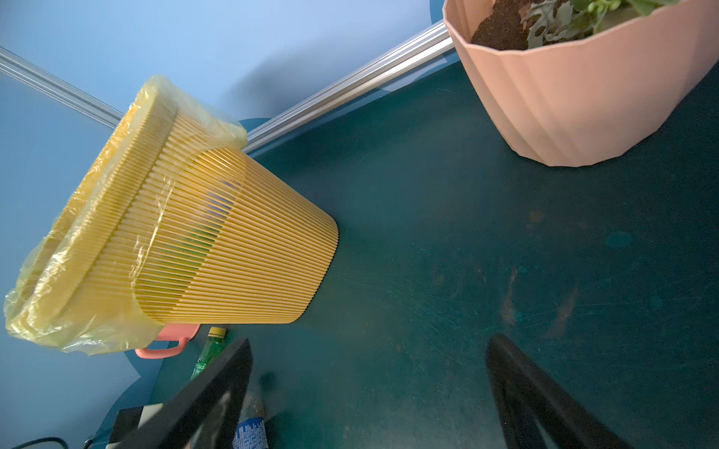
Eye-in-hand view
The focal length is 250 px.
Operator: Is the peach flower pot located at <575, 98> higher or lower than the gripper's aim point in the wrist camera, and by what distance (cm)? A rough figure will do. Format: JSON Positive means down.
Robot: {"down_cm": -7}
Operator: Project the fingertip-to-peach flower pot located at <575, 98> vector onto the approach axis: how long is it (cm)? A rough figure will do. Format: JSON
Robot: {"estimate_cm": 14}
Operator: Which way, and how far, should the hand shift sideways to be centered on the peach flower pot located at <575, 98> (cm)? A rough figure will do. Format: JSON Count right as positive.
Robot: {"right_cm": 16}
